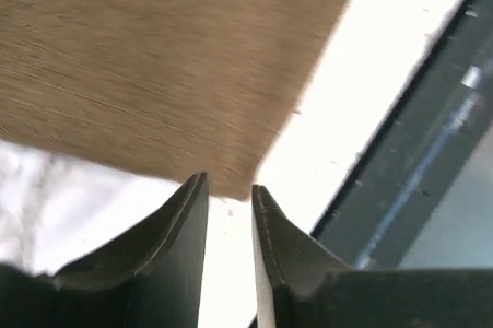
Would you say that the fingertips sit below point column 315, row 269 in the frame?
No.
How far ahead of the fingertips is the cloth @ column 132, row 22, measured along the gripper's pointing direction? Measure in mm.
Something like 43 mm.
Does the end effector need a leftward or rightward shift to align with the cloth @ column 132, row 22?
Left, that's it.
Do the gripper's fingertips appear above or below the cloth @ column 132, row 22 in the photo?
The gripper's fingertips appear below the cloth @ column 132, row 22 in the photo.
